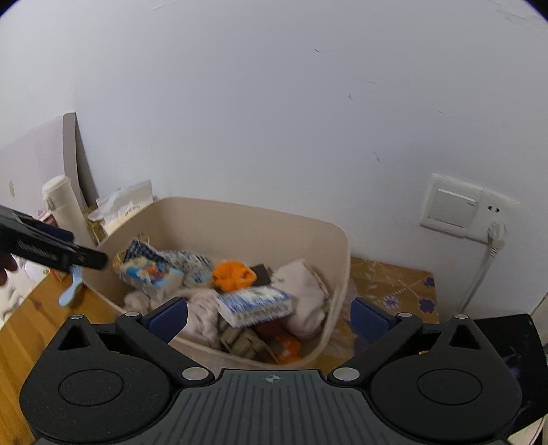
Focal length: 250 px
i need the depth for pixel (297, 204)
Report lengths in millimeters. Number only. 431
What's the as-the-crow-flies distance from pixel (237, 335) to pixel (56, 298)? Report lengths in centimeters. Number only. 41.7
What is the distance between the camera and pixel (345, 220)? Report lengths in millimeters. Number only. 417
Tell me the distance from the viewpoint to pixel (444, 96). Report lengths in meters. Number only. 0.242
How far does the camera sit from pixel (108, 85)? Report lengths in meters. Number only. 0.403
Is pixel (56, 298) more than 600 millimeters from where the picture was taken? no
